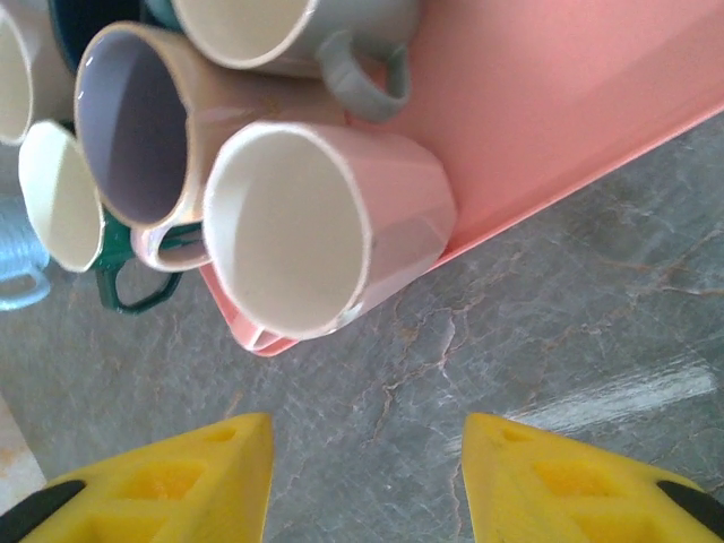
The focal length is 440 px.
viewer distance to the surface at (384, 140): 18.7 centimeters
measured depth of the surface at (554, 226): 22.0 centimeters
direct distance the surface at (554, 226)–the surface at (677, 326): 7.1 centimeters
distance from camera to the surface at (430, 148): 24.3 centimeters
which farther the surface at (431, 131) or the surface at (389, 70): The surface at (431, 131)
Euclidean the surface at (162, 216)–the surface at (384, 140): 10.8 centimeters
3D distance between the surface at (389, 70) and the surface at (431, 131): 4.7 centimeters
